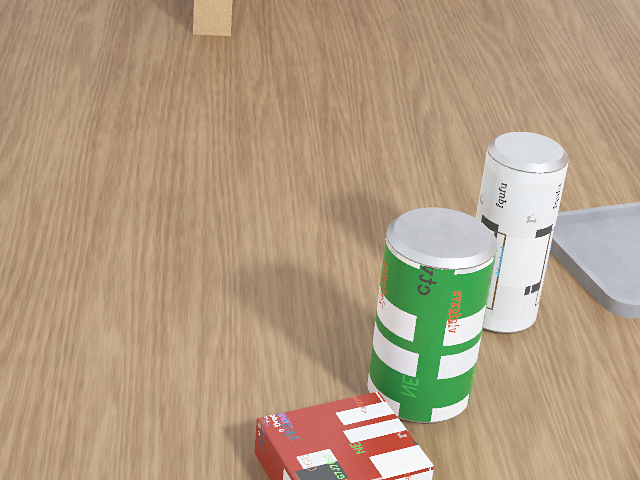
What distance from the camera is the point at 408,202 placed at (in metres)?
1.023

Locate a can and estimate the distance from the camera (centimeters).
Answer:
(520, 223), 82.4 centimeters

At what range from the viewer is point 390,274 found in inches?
29.31

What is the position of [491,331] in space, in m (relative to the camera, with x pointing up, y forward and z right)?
(-0.063, 0.872, 0.118)

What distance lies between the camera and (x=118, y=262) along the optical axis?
0.914m

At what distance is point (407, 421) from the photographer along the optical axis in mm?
786

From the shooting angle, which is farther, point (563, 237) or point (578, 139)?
point (578, 139)

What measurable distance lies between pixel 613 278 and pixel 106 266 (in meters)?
0.374

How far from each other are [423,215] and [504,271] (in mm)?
109

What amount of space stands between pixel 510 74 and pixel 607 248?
1.084 feet

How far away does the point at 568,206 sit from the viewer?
103.8cm

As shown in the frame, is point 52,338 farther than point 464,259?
Yes

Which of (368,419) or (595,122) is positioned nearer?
(368,419)

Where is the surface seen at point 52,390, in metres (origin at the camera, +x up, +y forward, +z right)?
(-0.093, 0.785, -0.166)

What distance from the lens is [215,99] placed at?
3.798ft

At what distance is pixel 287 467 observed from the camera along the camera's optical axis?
701 millimetres

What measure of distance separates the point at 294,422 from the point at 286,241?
24.7cm

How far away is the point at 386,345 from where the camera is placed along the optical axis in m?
0.766
